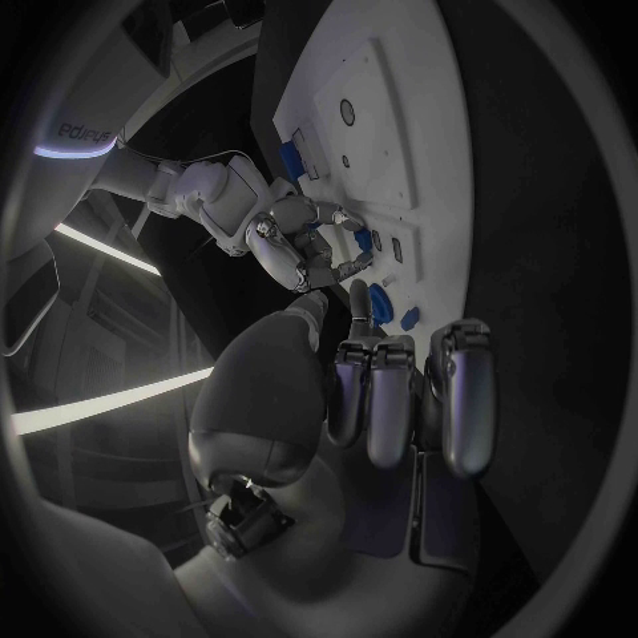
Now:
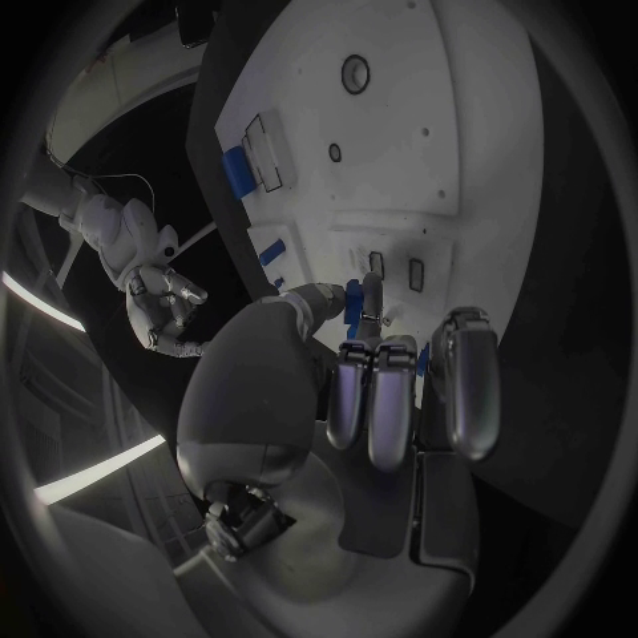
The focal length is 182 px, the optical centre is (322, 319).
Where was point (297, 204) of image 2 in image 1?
[331, 189]
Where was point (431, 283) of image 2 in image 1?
[406, 258]
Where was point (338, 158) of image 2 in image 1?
[347, 165]
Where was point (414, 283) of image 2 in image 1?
[397, 256]
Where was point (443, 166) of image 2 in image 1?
[398, 176]
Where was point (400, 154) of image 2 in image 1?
[376, 167]
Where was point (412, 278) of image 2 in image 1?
[396, 252]
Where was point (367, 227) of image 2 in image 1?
[370, 213]
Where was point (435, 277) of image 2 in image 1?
[406, 252]
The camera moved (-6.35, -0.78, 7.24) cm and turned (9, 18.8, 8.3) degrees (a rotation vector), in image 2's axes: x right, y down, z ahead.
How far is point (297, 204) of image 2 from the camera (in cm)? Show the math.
Match in image 1: (331, 189)
Lens distortion: too large to triangulate
Estimated depth ≈ 19.6 cm
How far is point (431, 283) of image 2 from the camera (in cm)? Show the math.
Match in image 1: (406, 258)
Lens distortion: too large to triangulate
Estimated depth ≈ 12.2 cm
